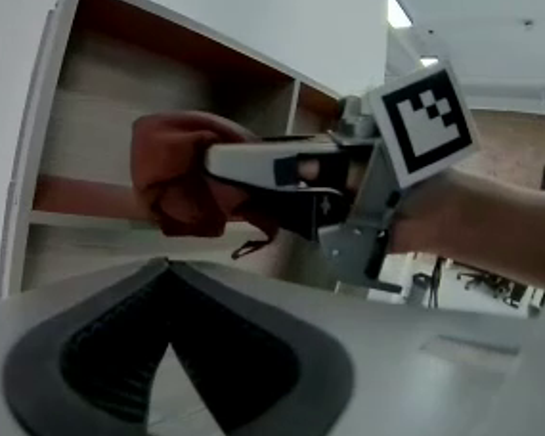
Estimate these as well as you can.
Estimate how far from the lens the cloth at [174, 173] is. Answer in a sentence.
From the look of it, the cloth at [174, 173] is 22.4 cm from the camera.
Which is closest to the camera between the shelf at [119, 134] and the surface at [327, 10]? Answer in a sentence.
Of the two, the shelf at [119, 134] and the surface at [327, 10], the one nearest the camera is the shelf at [119, 134].
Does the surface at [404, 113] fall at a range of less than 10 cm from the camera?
No
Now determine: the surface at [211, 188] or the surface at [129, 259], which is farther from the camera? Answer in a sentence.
Between the surface at [129, 259] and the surface at [211, 188], the one that lies farther from the camera is the surface at [129, 259].
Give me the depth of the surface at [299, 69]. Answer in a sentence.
Measured from the camera, the surface at [299, 69] is 57.5 cm away.
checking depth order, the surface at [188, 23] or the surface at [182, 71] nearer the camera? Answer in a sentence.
Comparing the surface at [188, 23] and the surface at [182, 71], the smaller distance from the camera belongs to the surface at [188, 23].
